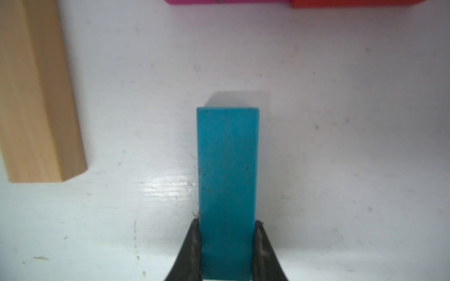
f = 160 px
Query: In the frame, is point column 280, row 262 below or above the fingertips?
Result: below
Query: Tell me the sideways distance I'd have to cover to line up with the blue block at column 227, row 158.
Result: left: 0.4 cm
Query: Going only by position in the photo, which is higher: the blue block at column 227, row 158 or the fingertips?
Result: the blue block at column 227, row 158
